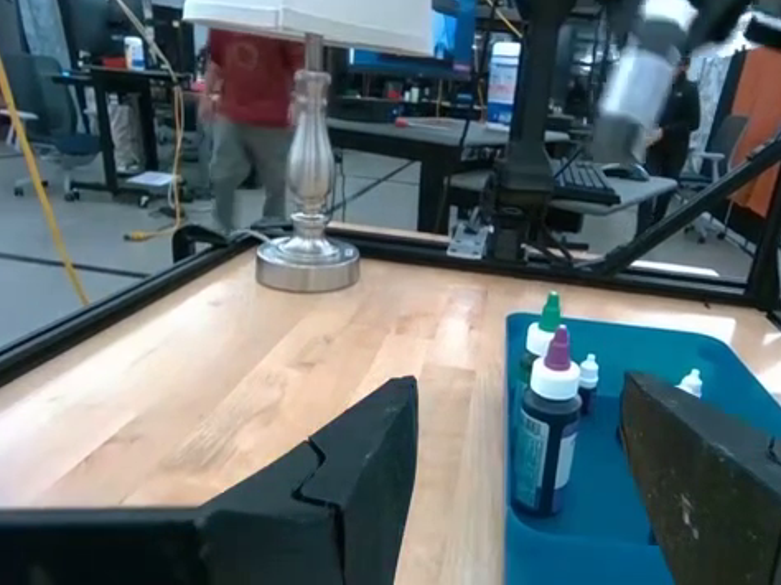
[INFO] fingertip aim correction toward the blue tray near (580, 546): right 40 millimetres; down 129 millimetres
[INFO] end effector advance needed to reach the blue tray: 85 millimetres
[INFO] the purple cap near (557, 355) distance along gripper axis: 180 millimetres
[INFO] the purple cap near (557, 355) lateral displacement from the jaws: right 42 millimetres
[INFO] the green cap near (551, 310) side relative to gripper (left/right): right
